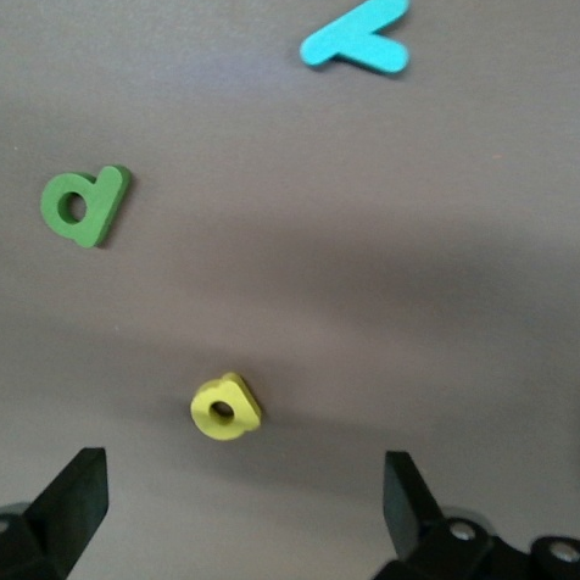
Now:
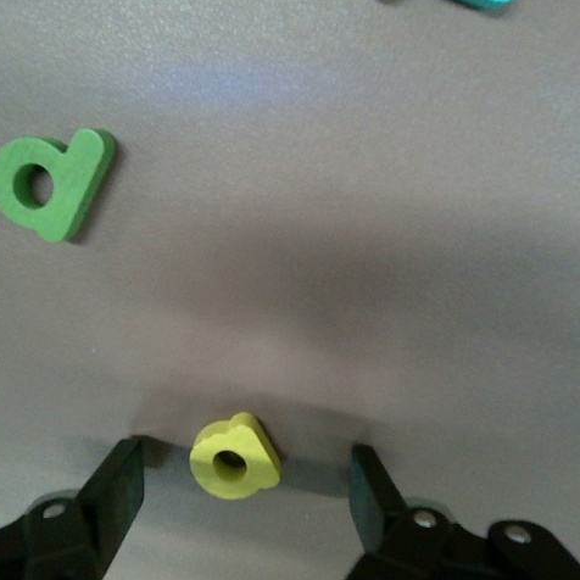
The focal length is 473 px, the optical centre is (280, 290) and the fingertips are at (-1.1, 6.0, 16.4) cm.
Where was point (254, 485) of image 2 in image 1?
[240, 428]
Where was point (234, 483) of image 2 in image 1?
[225, 427]
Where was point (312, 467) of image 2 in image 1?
[286, 413]
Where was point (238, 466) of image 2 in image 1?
[228, 413]
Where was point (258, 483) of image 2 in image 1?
[244, 426]
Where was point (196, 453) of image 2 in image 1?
[195, 404]
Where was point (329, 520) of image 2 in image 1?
[301, 456]
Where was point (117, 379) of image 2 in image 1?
[132, 348]
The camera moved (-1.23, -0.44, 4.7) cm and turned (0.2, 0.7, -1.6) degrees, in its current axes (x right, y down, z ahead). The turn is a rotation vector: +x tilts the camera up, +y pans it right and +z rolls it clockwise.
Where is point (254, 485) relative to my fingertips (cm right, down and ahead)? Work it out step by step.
Match in image 1: (240, 428)
Lens distortion: small
Corrected for the turn = (240, 428) rotated by (-0.2, -0.7, 1.6) degrees = (230, 429)
Parallax in y = 429 − 485 = -56 px
Pixels from centre = 429 − 290 = 139 px
Depth = (focal length × move down − pixels from centre × move ahead) / parallax = (473 × (-0.44) − 139 × 4.7) / (-56) = (-208.12 − 653.3) / (-56) = -861.42 / (-56) = 15.4 cm
Right of the camera = (x − centre x) × depth / focal length = (254 − 280) × 15.4 / 473 = -0.8 cm
Down from the camera = (y − centre y) × depth / focal length = (485 − 290) × 15.4 / 473 = 6.3 cm
Offset = (right, down, depth) − fingertips = (-0.8, 6.3, 15.4) − (-1.1, 6.0, 16.4) = (0.3, 0.3, -1.0) cm
Is that point where the fingertips would close? yes
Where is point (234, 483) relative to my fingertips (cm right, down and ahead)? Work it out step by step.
Match in image 1: (225, 427)
Lens distortion: small
Corrected for the turn = (225, 427) rotated by (-0.2, -0.7, 1.6) degrees = (215, 427)
Parallax in y = 427 − 483 = -56 px
Pixels from centre = 427 − 290 = 137 px
Depth = (focal length × move down − pixels from centre × move ahead) / parallax = (473 × (-0.44) − 137 × 4.7) / (-56) = (-208.12 − 643.9) / (-56) = -852.02 / (-56) = 15.2 cm
Right of the camera = (x − centre x) × depth / focal length = (234 − 280) × 15.2 / 473 = -1.5 cm
Down from the camera = (y − centre y) × depth / focal length = (483 − 290) × 15.2 / 473 = 6.2 cm
Offset = (right, down, depth) − fingertips = (-1.5, 6.2, 15.2) − (-1.1, 6.0, 16.4) = (-0.4, 0.2, -1.2) cm
Is that point where the fingertips would close? yes
